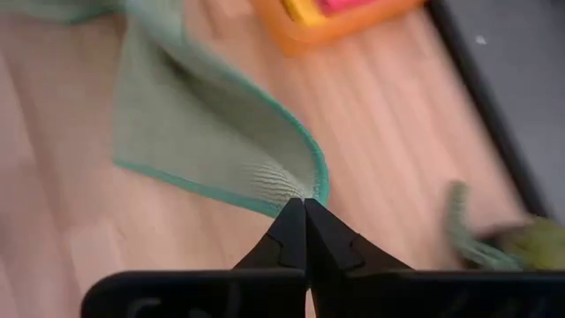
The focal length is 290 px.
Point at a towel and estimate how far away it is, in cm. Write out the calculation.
Pixel: (208, 136)
Edge pixels: (114, 147), (212, 54)
Size in pixels = √((212 - 114)² + (147 - 54)²) = 135 px
True size ≈ 15.0 cm
Depth = focal length · true size / size in pixels = 290 · 15.0 / 135 = 32.2 cm
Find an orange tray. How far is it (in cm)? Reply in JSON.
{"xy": [297, 38], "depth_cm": 34.9}
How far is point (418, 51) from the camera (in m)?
0.405
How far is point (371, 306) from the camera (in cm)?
4.8
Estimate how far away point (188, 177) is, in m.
0.301
